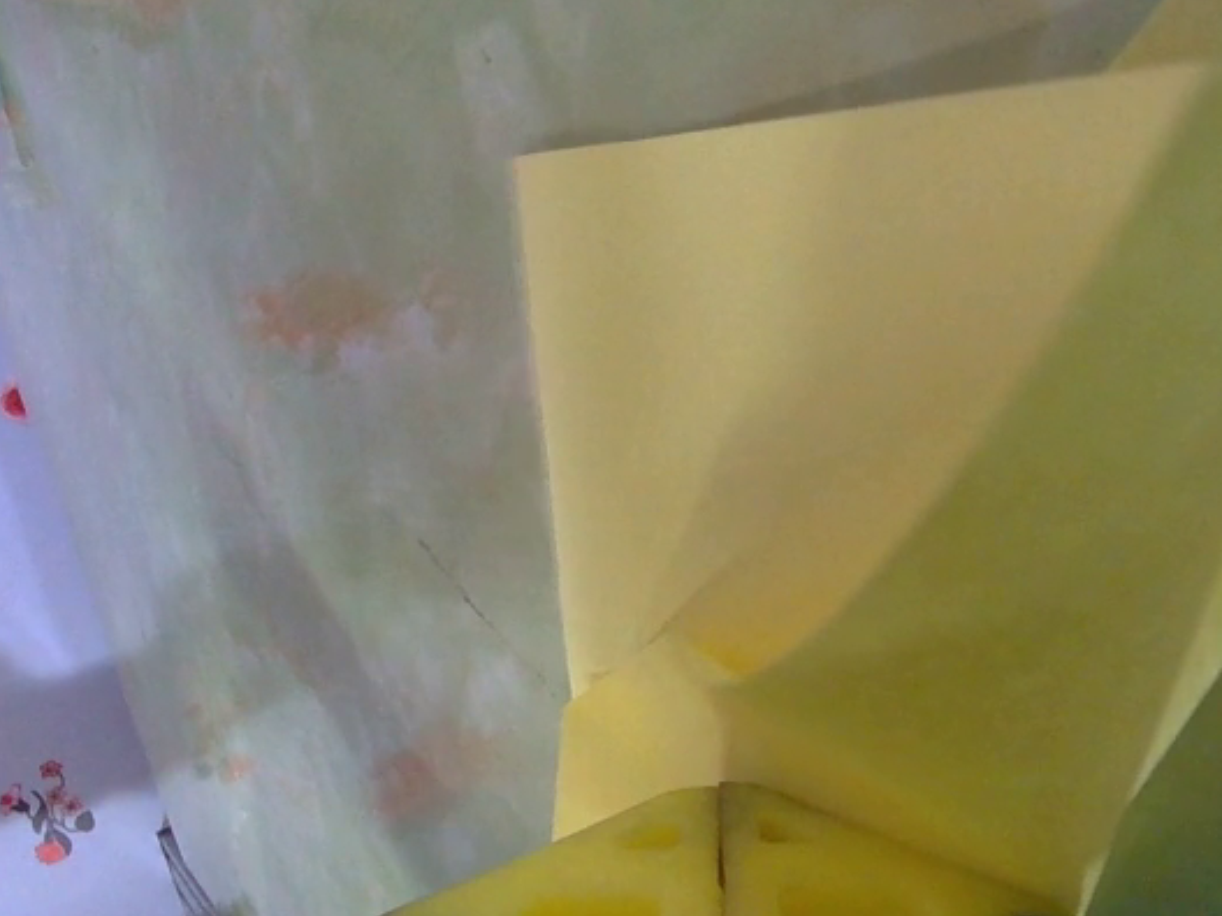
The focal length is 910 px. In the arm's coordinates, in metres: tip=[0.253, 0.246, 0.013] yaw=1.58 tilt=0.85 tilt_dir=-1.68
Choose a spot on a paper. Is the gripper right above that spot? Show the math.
Paper: at (884, 383)
Spot straight below the gripper: (740, 818)
Gap right in the image ≈ 0.016 m
Gap up in the image ≈ 0.050 m
Image right, in the arm's axes = (cos(yaw), sin(yaw)) = (cos(1.58), sin(1.58)) = (-0.009, 1.000)
Image up, in the arm's axes = (-sin(yaw), cos(yaw)) = (-1.000, -0.009)
Move = gap right × image right + gap up × image up = 0.016 × (-0.009, 1.000) + 0.050 × (-1.000, -0.009) = (-0.050, 0.016) m
Goal = tip + move = (0.253, 0.246) + (-0.050, 0.016) = (0.203, 0.262) m
Distance to move = √((-0.050)² + 0.016²) = 0.052 m
Lined up (within 0.02 m)? 0.052 ≥ 0.02, so no
